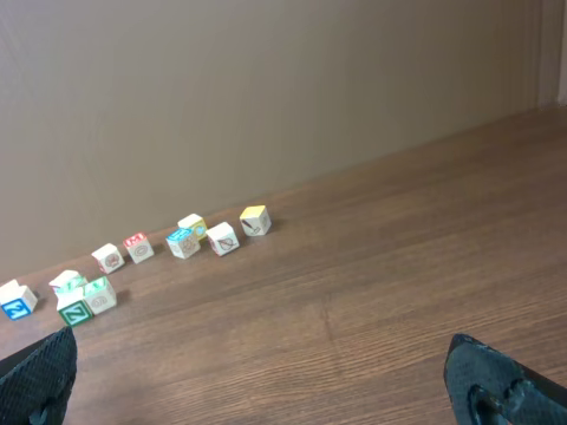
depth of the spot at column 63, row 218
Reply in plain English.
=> Its depth is about 601mm.
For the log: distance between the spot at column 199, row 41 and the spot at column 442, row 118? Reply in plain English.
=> About 397mm apart.
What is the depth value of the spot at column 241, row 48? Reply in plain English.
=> It's 537mm away.
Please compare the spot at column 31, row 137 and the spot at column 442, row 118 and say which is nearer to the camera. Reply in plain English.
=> The spot at column 31, row 137 is closer.
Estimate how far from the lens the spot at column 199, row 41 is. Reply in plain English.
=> It's roughly 524mm from the lens.
